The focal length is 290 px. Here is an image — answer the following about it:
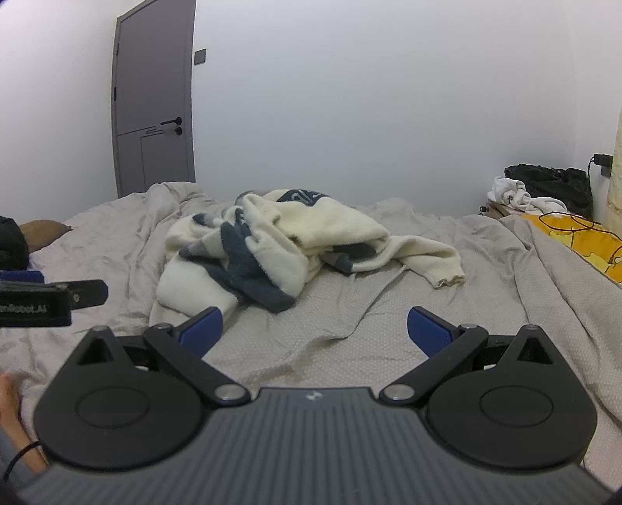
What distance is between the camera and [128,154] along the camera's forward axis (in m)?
1.86

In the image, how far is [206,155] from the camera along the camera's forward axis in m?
1.58

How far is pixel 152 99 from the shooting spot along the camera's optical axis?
1.61 m

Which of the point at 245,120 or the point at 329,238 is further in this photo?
the point at 245,120

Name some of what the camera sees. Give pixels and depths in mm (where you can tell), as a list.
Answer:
- cable [573,230]
- grey sheet [369,310]: 429 mm

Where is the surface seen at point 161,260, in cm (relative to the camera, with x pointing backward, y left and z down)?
(-53.7, 31.8, 3.2)

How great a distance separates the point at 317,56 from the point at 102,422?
143.9 centimetres

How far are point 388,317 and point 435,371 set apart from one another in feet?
1.20

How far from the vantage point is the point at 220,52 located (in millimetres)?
1299

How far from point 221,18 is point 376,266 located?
163.0 centimetres

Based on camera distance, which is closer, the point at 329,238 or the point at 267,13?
the point at 329,238

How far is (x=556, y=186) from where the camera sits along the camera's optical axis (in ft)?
3.01

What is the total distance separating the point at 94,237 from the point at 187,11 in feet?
5.29

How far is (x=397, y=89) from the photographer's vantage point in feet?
3.60

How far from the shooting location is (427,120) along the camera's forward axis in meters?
1.11

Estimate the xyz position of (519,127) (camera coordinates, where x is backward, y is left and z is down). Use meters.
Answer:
(-0.978, -0.893, -0.516)

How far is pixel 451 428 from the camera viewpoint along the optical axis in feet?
0.14

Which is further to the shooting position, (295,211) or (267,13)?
(267,13)
